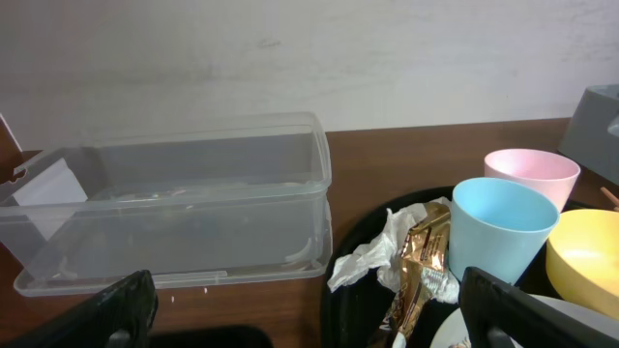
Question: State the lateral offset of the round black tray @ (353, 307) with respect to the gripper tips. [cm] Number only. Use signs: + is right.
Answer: 3.8

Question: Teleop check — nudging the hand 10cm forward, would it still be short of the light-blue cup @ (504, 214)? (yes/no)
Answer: yes

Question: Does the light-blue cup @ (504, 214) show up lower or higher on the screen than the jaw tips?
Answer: higher

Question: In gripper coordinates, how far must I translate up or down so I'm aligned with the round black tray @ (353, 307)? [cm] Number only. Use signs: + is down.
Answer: 15.4

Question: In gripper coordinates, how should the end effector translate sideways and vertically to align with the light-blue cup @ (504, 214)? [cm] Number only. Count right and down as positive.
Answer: [18.4, 9.1]

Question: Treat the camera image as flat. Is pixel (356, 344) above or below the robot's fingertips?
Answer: below

